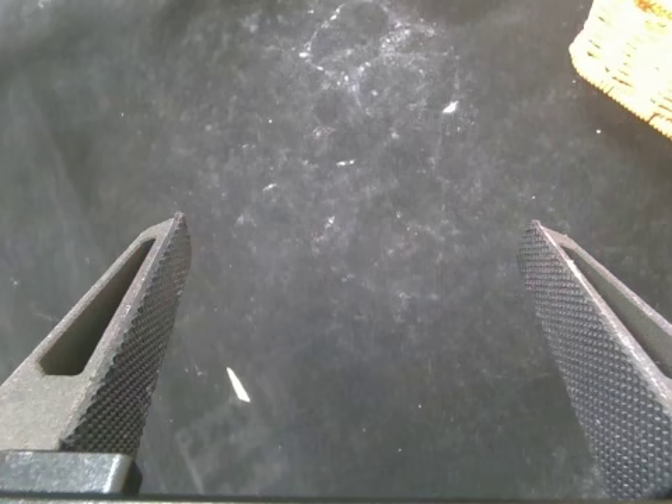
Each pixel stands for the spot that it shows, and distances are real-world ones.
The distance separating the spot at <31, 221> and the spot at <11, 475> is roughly 324 mm.
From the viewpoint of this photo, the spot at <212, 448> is 242 mm away.
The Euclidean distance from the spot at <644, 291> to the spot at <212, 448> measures 235 mm.
